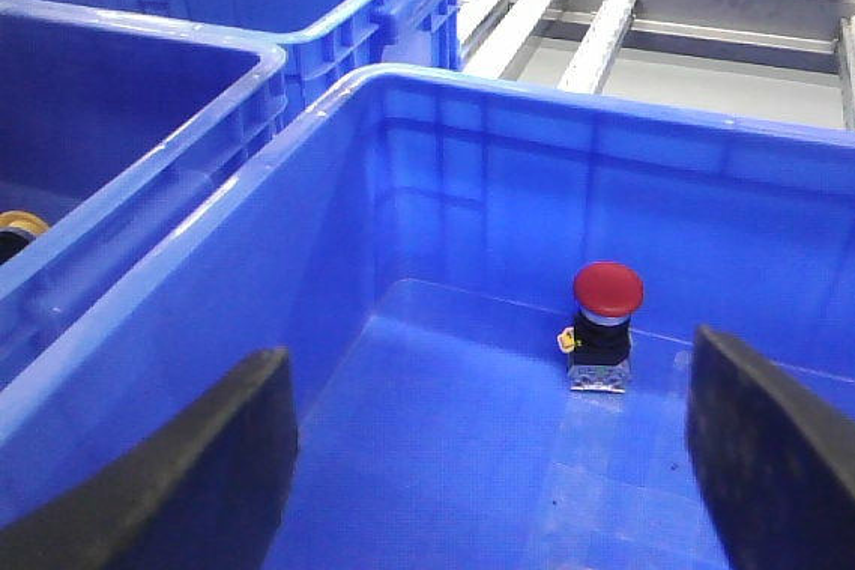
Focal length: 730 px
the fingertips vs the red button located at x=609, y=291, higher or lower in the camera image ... lower
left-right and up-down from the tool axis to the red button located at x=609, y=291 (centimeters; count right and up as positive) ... 7, -11
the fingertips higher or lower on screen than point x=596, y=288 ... lower
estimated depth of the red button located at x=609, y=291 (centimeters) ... 39
